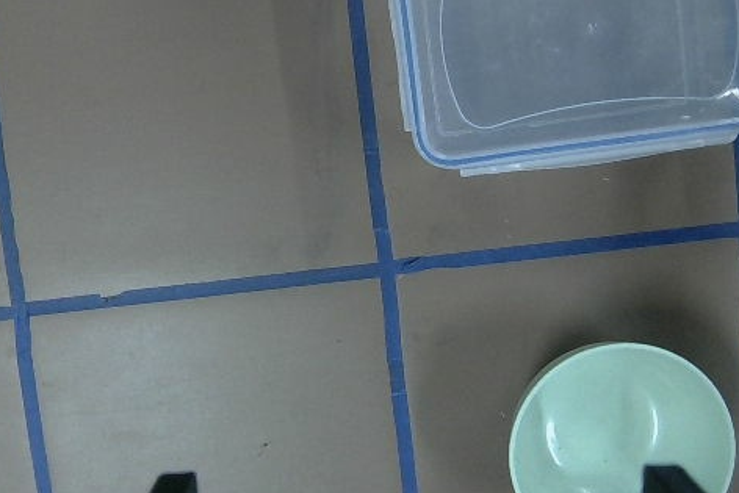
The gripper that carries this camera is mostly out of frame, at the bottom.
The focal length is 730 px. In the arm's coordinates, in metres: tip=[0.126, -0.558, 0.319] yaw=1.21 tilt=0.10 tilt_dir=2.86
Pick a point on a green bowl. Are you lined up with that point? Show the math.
Green bowl: pixel (611, 409)
Spot straight below the gripper: (386, 302)
Gap right in the picture ~ 0.147 m
Gap up in the picture ~ -0.075 m
Picture right, in the arm's axes = (cos(yaw), sin(yaw)) = (cos(1.21), sin(1.21)) = (0.353, 0.936)
Picture up, in the arm's axes = (-sin(yaw), cos(yaw)) = (-0.936, 0.353)
Move = gap right * picture right + gap up * picture up = 0.147 * (0.353, 0.936) + (-0.075) * (-0.936, 0.353) = (0.122, 0.111) m
Goal = tip + move = (0.126, -0.558) + (0.122, 0.111) = (0.248, -0.447) m
Length of the move = sqrt(0.122**2 + 0.111**2) = 0.165 m
Lined up (within 0.02 m)? 0.165 >= 0.02, so no
